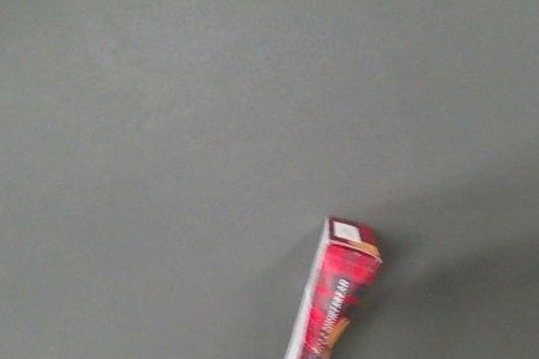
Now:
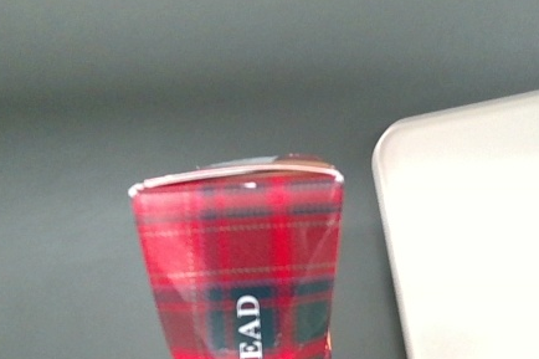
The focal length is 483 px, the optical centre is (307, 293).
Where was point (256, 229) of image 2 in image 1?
moved
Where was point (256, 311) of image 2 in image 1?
moved
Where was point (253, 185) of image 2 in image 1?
moved
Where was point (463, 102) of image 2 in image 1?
out of view
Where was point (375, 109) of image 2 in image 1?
out of view
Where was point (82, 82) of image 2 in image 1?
out of view
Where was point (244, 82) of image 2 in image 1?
out of view
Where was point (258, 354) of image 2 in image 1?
moved
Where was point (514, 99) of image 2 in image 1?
out of view
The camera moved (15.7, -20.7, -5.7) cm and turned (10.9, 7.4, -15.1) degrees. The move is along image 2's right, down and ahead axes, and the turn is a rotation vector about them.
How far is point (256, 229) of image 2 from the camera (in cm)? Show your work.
In image 1: it moved, so can't triangulate
Depth ~ 8.3 cm
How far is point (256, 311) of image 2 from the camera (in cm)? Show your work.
In image 1: it moved, so can't triangulate
Depth ~ 8.8 cm
